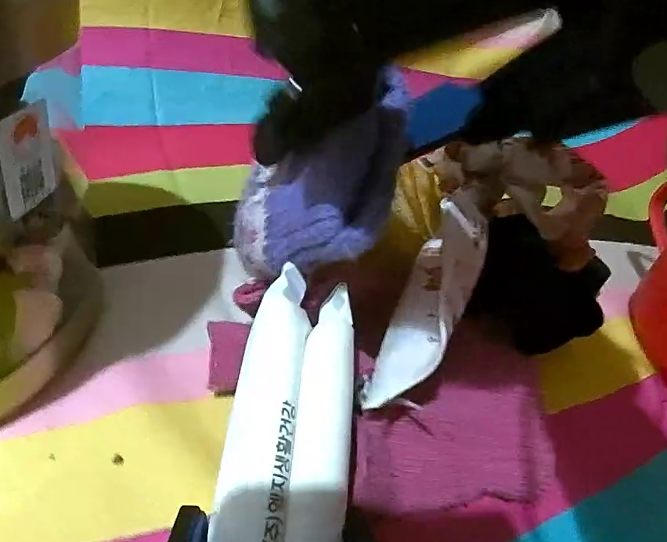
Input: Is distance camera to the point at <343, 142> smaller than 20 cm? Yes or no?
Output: Yes.
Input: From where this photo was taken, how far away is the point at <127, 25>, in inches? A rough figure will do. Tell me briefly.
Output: In camera coordinates, the point at <127, 25> has a depth of 14 in.
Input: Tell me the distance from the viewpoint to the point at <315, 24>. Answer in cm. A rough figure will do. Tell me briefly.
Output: The point at <315, 24> is at a depth of 9 cm.
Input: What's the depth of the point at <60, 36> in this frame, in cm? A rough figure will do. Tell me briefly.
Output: Along the camera's viewing axis, the point at <60, 36> is 11 cm out.
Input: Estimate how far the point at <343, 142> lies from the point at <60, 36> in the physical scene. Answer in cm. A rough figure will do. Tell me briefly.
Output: From the point at <60, 36> to the point at <343, 142> it is 9 cm.
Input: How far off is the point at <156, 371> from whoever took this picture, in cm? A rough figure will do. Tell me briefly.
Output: The point at <156, 371> appears at a camera distance of 17 cm.
